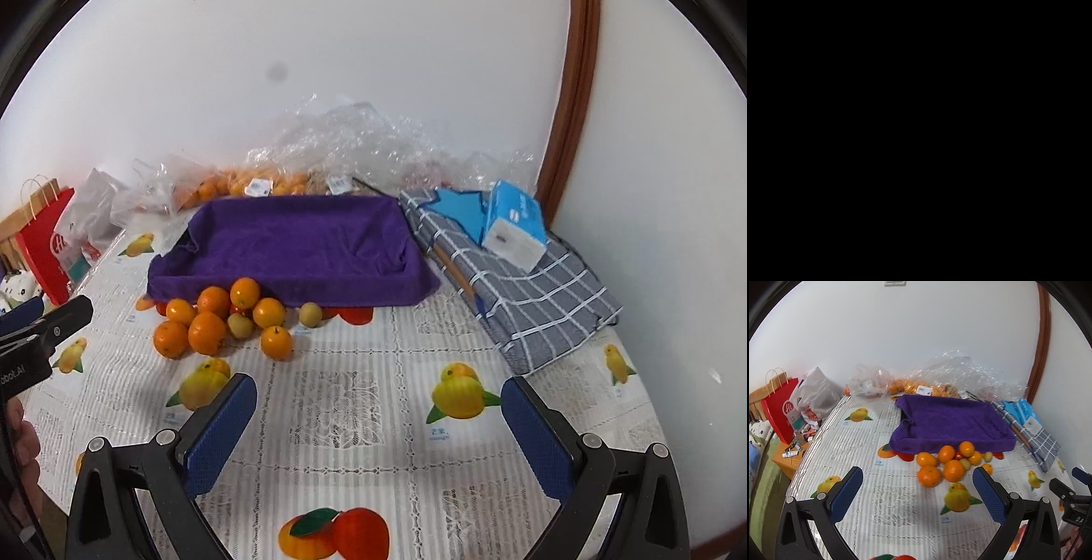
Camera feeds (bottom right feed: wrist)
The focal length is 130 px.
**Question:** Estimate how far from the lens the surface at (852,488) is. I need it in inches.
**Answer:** 3 inches

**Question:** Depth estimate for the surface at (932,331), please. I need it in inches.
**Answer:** 17 inches

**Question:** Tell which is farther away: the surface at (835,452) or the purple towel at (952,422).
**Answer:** the purple towel at (952,422)

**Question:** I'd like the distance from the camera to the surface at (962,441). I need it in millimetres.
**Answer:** 282 millimetres

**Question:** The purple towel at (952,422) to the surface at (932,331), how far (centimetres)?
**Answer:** 39 centimetres

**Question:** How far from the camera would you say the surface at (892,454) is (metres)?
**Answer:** 0.28 metres

